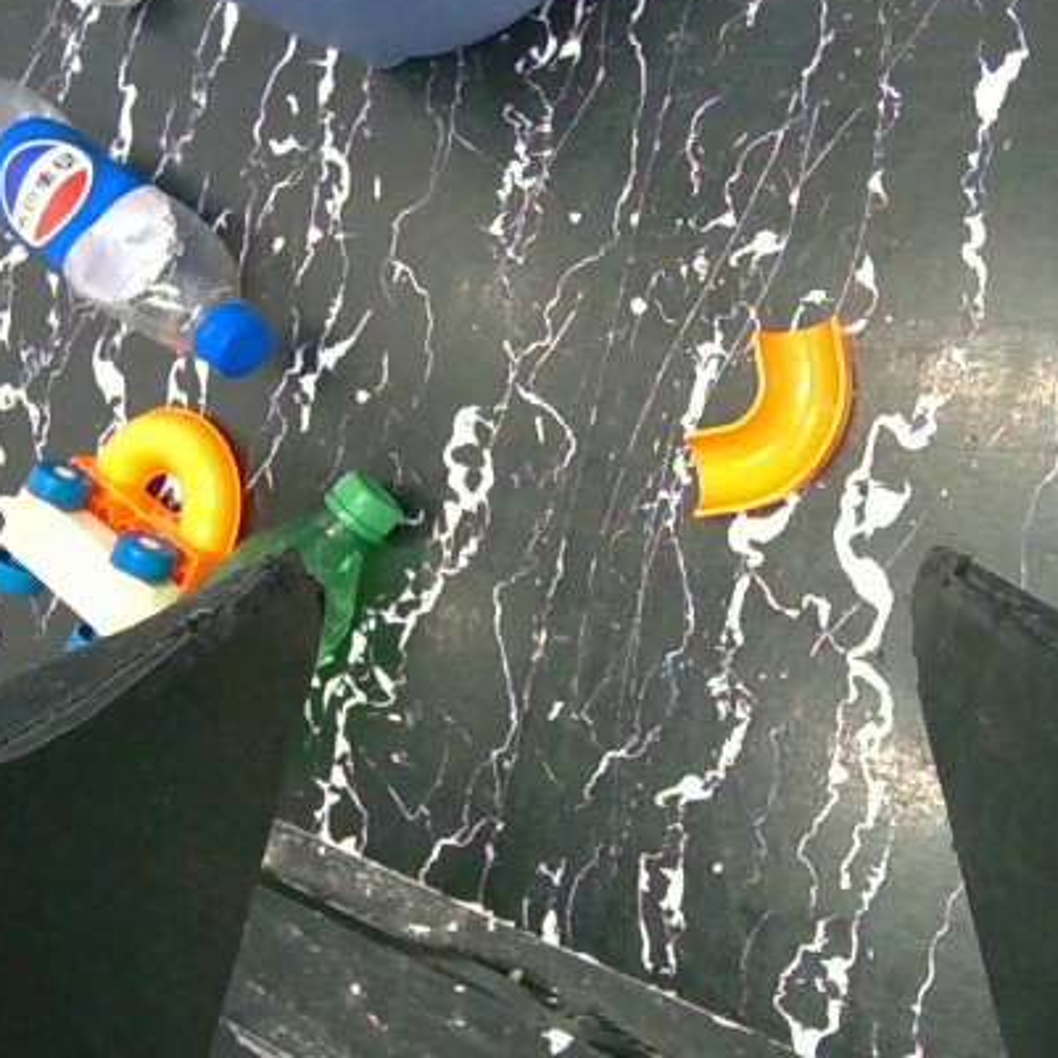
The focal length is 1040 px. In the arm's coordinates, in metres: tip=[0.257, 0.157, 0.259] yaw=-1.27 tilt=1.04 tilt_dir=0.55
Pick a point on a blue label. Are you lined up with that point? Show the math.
Blue label: pixel (54, 180)
Where the gripper would land, going straight down: (882, 565)
Gap right in the image ≈ -0.361 m
Gap up in the image ≈ 0.176 m
Image right, in the arm's axes = (cos(yaw), sin(yaw)) = (cos(-1.27), sin(-1.27)) = (0.296, -0.955)
Image up, in the arm's axes = (-sin(yaw), cos(yaw)) = (0.955, 0.296)
Move = gap right × image right + gap up × image up = -0.361 × (0.296, -0.955) + 0.176 × (0.955, 0.296) = (0.061, 0.397) m
Target = tip + move = (0.257, 0.157) + (0.061, 0.397) = (0.318, 0.554) m
Length of the move = √(0.061² + 0.397²) = 0.402 m
Lined up (within 0.02 m)? 0.402 ≥ 0.02, so no
